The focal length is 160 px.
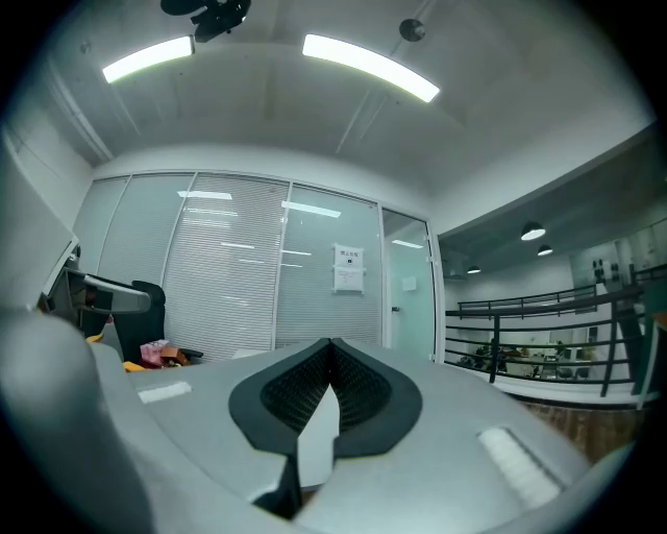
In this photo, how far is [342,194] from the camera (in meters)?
1.71

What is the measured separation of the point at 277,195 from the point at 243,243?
1.969ft

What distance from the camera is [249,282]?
4.119 ft

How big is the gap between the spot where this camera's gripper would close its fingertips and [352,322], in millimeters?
1460

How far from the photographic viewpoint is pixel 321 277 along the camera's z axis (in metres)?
1.46

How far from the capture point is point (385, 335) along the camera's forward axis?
151.9 cm

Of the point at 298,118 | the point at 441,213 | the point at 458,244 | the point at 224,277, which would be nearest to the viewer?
the point at 224,277

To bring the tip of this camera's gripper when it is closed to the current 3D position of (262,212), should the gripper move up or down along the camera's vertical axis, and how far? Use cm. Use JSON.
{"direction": "up", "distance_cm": 55.3}

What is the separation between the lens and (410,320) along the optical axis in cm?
211.4

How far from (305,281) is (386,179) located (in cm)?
175.4

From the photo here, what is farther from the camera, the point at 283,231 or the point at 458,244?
the point at 458,244

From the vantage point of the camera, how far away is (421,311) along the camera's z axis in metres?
1.97

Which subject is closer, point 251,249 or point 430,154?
point 251,249

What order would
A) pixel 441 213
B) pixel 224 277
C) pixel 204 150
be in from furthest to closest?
pixel 441 213
pixel 204 150
pixel 224 277

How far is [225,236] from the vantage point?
1262 millimetres

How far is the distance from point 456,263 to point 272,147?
17.702 feet

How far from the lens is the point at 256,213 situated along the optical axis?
1.39 metres

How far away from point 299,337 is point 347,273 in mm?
738

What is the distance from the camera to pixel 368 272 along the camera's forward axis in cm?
161.5

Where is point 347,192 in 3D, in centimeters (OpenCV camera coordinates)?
(18.6, -82.3, 171.6)

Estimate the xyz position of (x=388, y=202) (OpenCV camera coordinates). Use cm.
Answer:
(73.2, -78.9, 189.5)

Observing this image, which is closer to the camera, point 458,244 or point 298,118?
point 298,118

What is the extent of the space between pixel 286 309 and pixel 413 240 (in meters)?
1.82

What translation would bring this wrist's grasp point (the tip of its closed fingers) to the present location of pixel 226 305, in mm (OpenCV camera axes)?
(-866, 289, 1051)

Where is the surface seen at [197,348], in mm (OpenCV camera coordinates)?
(-1125, 713, 995)

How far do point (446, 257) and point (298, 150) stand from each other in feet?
15.29

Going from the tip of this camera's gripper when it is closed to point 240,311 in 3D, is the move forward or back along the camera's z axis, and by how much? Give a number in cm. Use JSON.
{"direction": "forward", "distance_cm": 107.7}
